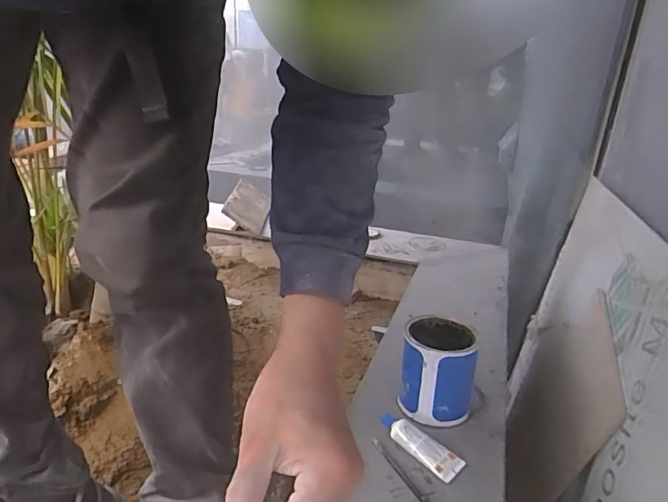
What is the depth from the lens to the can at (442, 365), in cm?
67.5
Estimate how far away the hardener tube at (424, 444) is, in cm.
61.3
